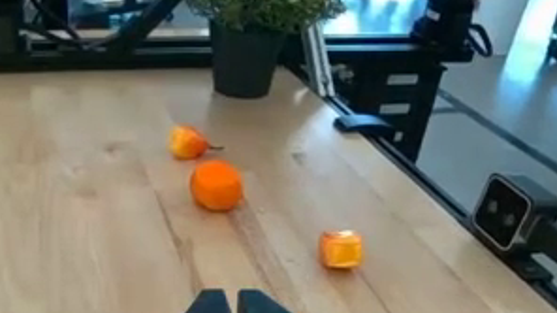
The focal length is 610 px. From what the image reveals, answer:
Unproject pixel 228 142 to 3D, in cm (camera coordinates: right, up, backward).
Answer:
(-5.1, 1.3, -59.5)

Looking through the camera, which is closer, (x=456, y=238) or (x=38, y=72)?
(x=456, y=238)

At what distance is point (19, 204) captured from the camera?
44.5 cm

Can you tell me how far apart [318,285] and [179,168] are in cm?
18.7

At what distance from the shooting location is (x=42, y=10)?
0.74m

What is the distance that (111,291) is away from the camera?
0.37 m

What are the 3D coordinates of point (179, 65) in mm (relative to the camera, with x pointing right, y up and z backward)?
(-128, 115, -773)

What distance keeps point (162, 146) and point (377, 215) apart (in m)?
0.21

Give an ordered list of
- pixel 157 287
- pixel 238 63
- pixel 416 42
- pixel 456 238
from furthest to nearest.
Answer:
pixel 416 42
pixel 238 63
pixel 456 238
pixel 157 287

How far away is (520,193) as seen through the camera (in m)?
0.46

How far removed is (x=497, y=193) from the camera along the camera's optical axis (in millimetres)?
474

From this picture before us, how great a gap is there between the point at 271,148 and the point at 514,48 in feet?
12.66

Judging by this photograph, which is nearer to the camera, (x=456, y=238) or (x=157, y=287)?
(x=157, y=287)

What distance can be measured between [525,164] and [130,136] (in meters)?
2.35

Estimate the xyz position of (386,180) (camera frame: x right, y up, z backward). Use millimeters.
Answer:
(91, -22, -559)

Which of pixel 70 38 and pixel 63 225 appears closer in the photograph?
pixel 63 225

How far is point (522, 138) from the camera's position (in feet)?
9.57

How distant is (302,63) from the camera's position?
796mm

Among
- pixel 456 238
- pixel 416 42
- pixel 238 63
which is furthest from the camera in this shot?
pixel 416 42

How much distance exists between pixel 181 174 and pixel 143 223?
85 millimetres

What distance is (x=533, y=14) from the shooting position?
4.27 meters

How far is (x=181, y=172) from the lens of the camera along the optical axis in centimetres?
52.7

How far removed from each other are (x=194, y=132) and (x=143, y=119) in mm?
92
